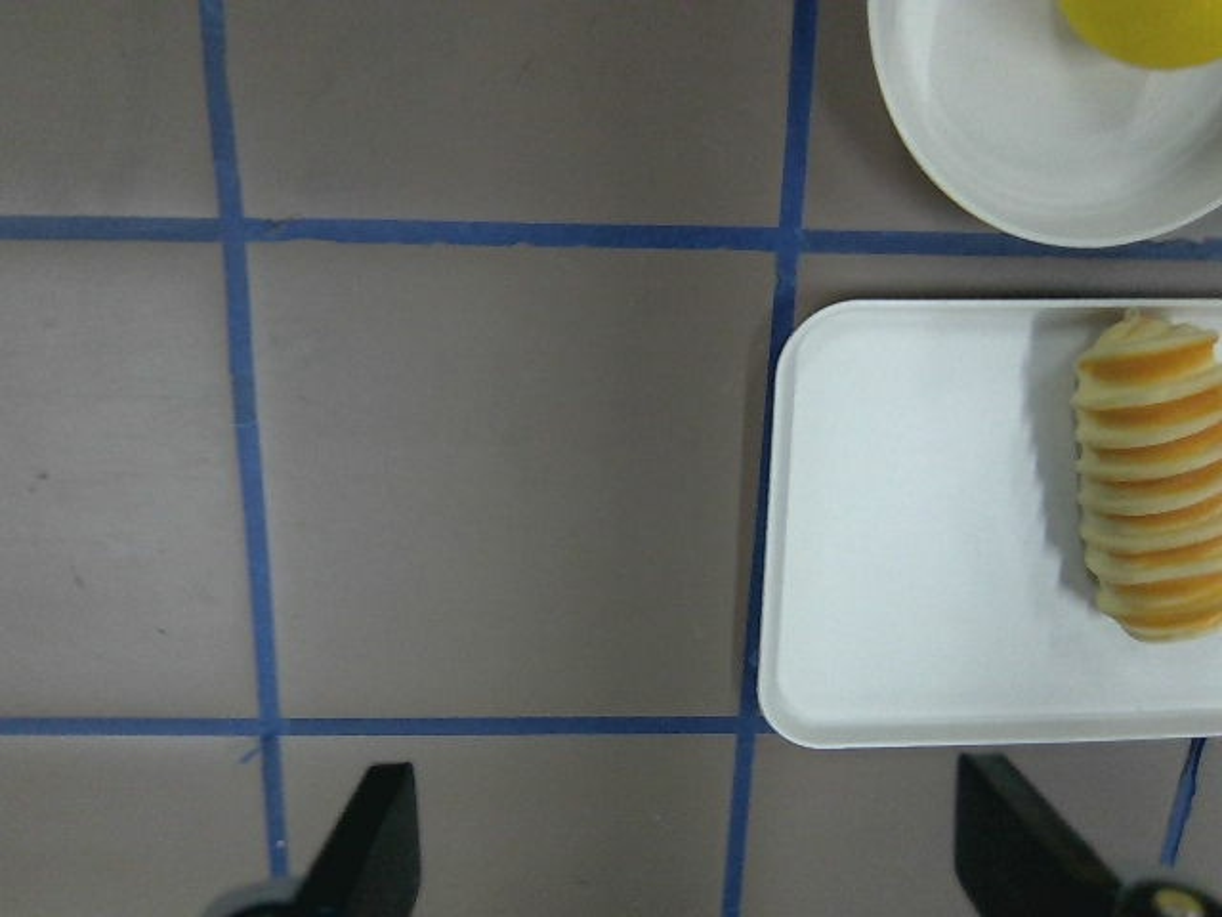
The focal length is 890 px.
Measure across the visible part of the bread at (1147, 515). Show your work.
Actual span ~ 15.1 cm
Endpoints: (1147, 316), (1147, 639)
Span in the image = 639 - 316 = 323 px
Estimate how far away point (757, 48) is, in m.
0.366
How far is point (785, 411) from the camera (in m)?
0.406
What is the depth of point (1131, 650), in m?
0.449
